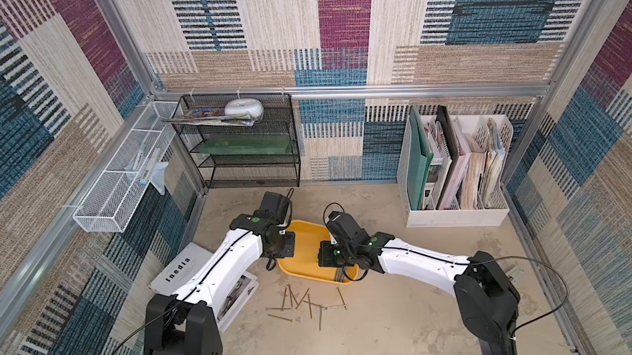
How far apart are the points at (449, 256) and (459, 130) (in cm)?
58.1
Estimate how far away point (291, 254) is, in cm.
78.6
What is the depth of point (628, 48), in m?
0.716
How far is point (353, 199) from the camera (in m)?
1.183
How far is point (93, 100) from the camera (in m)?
0.730
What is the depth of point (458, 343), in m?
0.853
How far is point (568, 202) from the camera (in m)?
0.920
